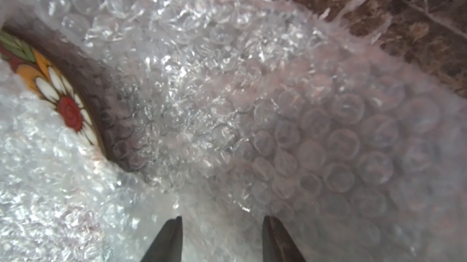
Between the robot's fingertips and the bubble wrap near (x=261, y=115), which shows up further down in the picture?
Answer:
the robot's fingertips
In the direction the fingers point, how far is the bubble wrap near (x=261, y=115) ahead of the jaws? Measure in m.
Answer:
0.036 m
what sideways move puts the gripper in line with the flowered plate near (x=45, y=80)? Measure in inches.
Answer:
left: 3.5 in
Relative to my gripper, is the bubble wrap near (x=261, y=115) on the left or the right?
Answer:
right
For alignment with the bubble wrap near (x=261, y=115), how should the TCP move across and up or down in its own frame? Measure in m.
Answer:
right: 0.020 m and up: 0.032 m
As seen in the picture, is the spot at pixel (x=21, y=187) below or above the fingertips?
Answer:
above
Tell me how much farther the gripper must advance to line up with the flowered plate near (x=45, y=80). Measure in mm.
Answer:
42 mm
